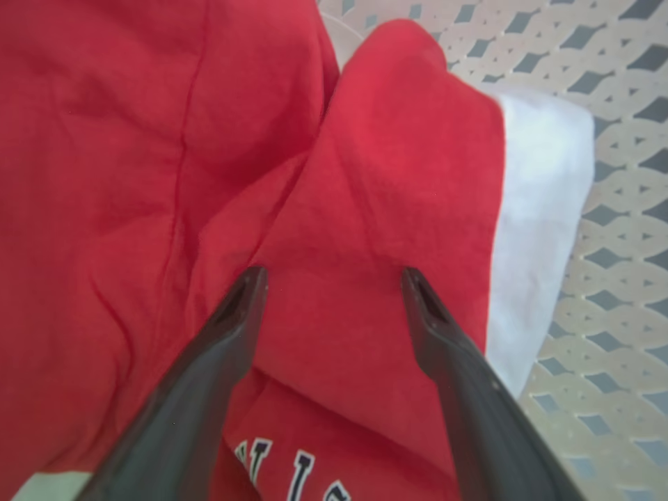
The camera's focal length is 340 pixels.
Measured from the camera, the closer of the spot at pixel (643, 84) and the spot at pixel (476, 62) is the spot at pixel (643, 84).
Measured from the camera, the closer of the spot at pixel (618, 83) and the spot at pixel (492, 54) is the spot at pixel (618, 83).
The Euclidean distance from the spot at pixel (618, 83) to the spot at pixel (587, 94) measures 0.7 cm.
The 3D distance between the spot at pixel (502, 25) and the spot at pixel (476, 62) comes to 1.3 cm.
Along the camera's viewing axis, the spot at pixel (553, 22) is 9.5 cm out.
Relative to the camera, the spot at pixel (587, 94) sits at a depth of 9.4 cm.
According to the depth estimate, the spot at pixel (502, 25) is 10.5 cm from the camera.
